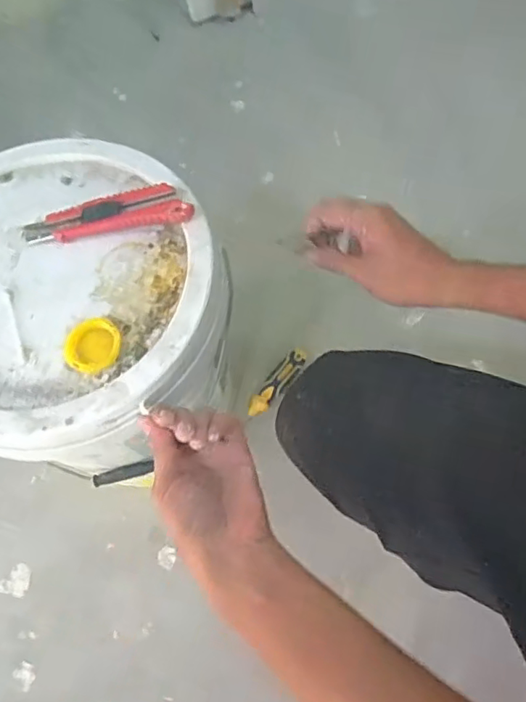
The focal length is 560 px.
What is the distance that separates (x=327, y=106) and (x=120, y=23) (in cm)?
44.5

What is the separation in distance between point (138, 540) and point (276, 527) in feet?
0.59

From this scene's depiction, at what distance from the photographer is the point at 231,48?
1.10 metres

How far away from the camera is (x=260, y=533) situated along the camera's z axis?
0.41 metres

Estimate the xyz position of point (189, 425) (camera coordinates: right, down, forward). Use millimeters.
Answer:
(-56, 57, 428)

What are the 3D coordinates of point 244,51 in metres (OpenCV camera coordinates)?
(-0.036, -0.595, 1.111)

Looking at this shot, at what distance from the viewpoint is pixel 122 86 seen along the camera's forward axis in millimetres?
1030

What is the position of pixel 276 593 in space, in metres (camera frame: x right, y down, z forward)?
(0.009, 0.167, 0.384)

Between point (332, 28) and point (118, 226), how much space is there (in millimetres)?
869

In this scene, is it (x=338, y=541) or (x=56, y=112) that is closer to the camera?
(x=338, y=541)

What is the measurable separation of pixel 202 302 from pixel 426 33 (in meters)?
0.96

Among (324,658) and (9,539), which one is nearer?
(324,658)

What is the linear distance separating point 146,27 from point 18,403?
35.63 inches

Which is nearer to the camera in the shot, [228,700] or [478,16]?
[228,700]

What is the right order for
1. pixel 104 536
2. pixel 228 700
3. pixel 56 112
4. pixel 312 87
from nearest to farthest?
pixel 228 700, pixel 104 536, pixel 56 112, pixel 312 87

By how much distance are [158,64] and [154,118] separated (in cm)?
11.7

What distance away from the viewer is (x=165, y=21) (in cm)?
107.4

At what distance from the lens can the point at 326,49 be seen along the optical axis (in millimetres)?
1135

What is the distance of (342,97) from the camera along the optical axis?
1201 millimetres

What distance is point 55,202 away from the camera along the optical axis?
0.51 m

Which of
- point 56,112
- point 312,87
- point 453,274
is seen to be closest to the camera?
point 453,274

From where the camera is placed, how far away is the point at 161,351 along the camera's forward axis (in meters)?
0.45

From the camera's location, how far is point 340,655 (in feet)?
1.18
